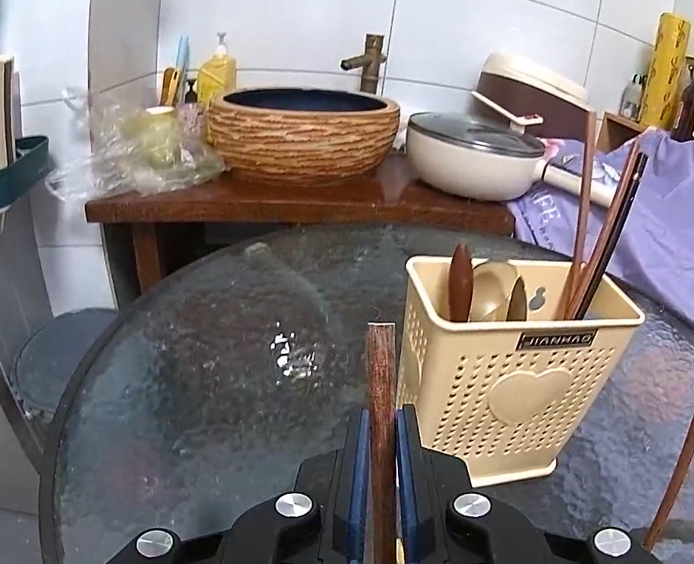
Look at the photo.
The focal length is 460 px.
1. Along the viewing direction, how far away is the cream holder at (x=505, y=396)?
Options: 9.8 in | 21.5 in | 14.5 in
9.8 in
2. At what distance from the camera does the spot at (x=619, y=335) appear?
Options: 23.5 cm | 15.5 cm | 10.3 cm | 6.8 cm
23.5 cm
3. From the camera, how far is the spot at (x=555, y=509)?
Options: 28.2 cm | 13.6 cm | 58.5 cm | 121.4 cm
28.2 cm
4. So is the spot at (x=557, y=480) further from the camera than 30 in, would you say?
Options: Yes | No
No
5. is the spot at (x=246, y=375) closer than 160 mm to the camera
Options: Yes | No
No
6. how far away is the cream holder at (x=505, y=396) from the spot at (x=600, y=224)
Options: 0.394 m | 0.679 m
0.679 m
